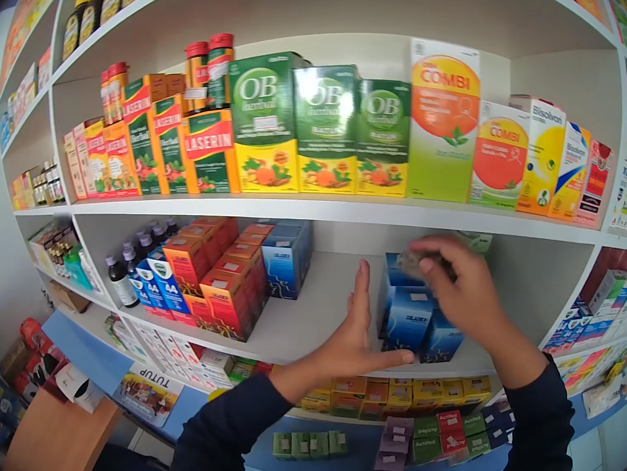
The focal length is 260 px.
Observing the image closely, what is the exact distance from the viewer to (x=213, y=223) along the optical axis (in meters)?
0.369

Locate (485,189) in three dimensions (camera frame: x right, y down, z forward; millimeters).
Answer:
(153, -42, 188)

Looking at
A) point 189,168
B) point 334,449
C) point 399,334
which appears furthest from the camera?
point 334,449

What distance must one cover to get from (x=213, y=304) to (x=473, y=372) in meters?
0.412

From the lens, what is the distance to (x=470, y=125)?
0.169 meters

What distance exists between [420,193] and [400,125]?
0.062 metres

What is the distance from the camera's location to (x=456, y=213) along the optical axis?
0.669 ft

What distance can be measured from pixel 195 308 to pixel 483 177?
42.0cm

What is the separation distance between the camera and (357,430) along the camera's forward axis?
1.384 feet

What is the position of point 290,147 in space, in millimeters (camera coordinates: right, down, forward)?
(-20, -75, 208)

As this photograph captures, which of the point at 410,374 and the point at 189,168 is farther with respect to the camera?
the point at 410,374

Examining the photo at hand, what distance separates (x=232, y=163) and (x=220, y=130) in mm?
35

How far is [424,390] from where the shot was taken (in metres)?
0.387

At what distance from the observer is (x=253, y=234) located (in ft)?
1.452

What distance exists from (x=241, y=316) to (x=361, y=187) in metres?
0.260

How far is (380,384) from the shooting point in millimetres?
428

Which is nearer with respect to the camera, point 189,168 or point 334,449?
point 189,168

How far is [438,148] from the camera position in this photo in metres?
0.186

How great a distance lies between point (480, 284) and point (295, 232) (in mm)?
310

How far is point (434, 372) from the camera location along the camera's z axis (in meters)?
0.316

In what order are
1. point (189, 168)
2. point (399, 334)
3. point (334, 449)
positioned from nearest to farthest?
point (189, 168)
point (399, 334)
point (334, 449)

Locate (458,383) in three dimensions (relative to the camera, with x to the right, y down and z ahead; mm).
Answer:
(291, 297, 386)
